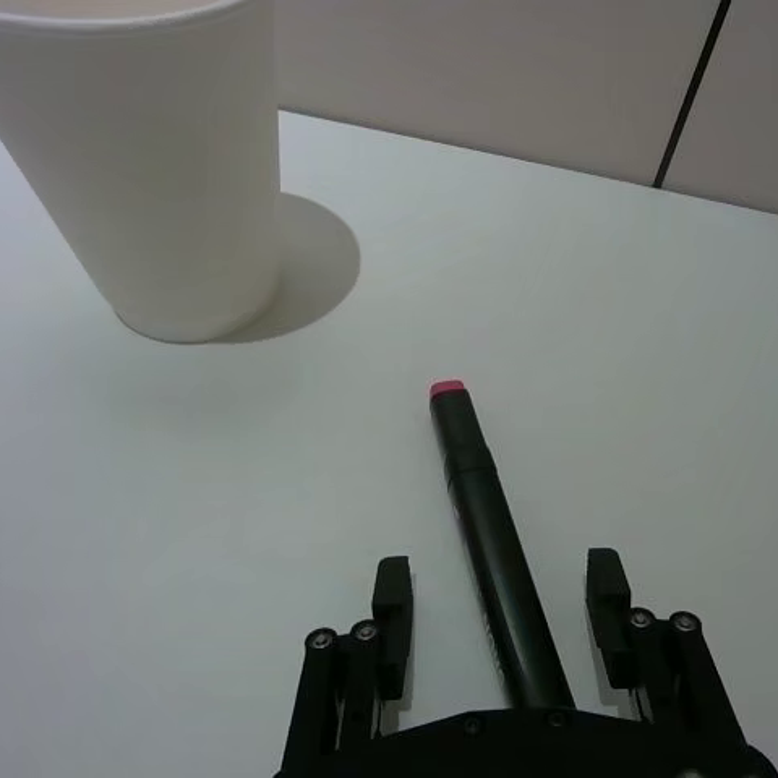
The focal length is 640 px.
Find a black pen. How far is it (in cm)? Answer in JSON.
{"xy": [519, 632], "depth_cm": 16.5}
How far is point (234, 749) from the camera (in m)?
0.158
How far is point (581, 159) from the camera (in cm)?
32.0
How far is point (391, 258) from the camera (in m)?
0.262
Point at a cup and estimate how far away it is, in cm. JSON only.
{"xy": [130, 109], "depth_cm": 16.0}
